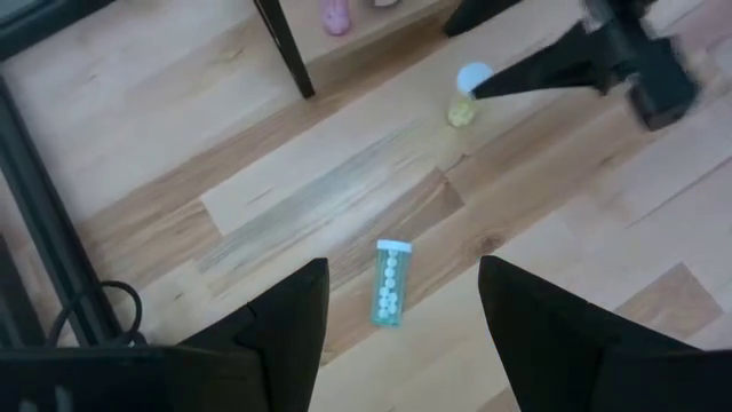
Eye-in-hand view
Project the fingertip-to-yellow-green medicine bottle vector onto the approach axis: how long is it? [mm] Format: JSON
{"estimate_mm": 189}
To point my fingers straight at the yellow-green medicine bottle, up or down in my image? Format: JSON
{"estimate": "up"}
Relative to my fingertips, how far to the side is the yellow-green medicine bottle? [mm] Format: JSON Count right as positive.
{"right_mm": 67}
